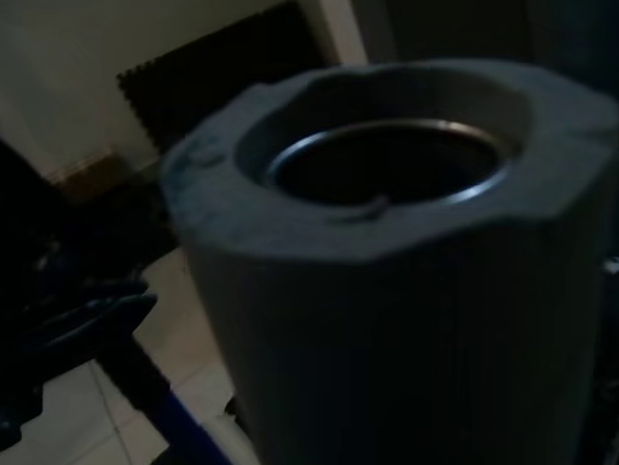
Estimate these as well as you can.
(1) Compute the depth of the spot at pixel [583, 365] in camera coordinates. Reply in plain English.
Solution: Around 0.067 m.
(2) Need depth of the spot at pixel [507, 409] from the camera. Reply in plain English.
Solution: 0.062 m or so.
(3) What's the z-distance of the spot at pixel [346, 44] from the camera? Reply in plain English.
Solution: Estimated at 1.579 m.
